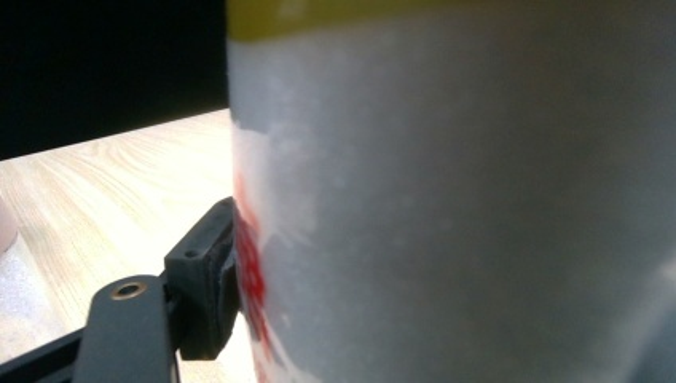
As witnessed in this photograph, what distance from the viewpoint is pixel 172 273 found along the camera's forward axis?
71 mm

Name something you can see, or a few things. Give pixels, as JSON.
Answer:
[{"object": "bag", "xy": [479, 198]}]

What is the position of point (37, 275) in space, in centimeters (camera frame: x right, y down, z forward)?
(-19.7, 5.5, 22.6)

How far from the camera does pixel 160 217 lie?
11.23 inches

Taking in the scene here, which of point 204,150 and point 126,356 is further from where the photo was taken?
point 204,150

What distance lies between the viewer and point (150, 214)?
29.0 cm

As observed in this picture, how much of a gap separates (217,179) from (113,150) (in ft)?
0.667

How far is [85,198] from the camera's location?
0.325 meters

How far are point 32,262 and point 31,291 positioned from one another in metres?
0.036

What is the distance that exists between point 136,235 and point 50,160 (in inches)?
10.77

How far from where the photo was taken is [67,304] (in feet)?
0.655

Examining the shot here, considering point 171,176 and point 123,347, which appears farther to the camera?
point 171,176

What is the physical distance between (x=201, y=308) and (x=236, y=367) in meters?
0.104

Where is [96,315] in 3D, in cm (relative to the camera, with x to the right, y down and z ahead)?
(-4.3, 2.2, 6.1)

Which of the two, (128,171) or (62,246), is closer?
(62,246)

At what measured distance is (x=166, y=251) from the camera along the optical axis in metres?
0.241

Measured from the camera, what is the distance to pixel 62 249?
251 mm

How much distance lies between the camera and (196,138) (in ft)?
1.575
